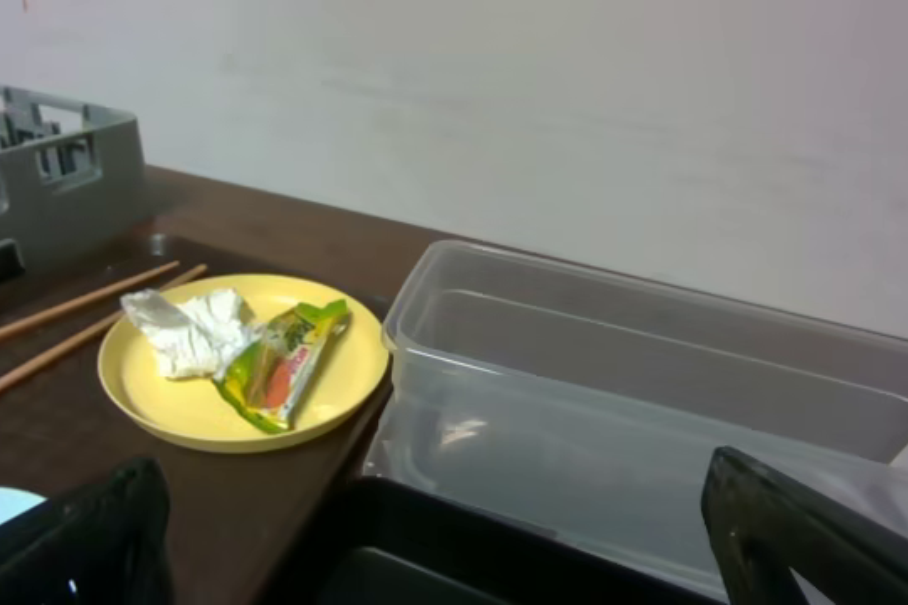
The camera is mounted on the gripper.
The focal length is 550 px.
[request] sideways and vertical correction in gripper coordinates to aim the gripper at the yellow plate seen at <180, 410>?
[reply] left by 149mm, down by 127mm
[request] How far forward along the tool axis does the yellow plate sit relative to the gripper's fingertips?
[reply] 200mm
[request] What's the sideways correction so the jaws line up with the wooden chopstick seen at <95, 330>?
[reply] left by 236mm
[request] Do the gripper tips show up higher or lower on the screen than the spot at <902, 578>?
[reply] higher
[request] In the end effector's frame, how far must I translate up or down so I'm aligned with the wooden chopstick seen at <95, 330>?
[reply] down by 109mm
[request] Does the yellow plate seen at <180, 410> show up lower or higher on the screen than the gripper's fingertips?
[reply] higher
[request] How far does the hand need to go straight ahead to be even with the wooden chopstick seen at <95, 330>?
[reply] 269mm
